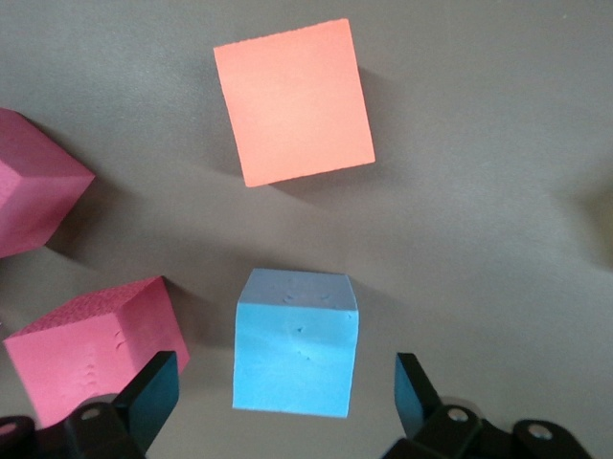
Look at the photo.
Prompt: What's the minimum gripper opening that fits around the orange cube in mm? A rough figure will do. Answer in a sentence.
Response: The orange cube measures 59 millimeters across.

